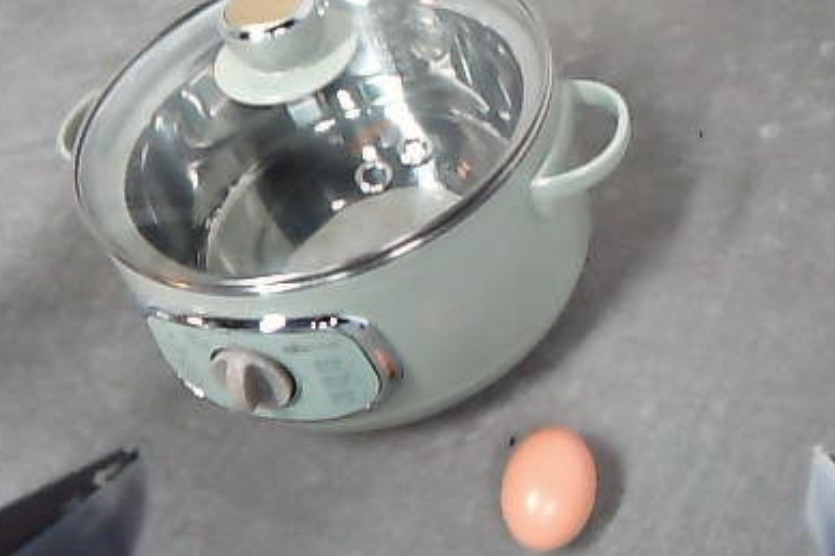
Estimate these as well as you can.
If x runs from the photo's left edge rightward, is the brown egg near (552, 473)'s x minus the lid's x positive?
Answer: yes
If a printer prints this photo starting from its top edge, which of the lid or the brown egg near (552, 473) gets printed first?
Answer: the lid
If the lid were pushed farther away from the gripper in the camera view, which side of the gripper would it end up on, left or right?
Answer: left
With a gradient filter shading the lower part of the frame, which of the lid or the brown egg near (552, 473) receives heavier shading?
Answer: the brown egg
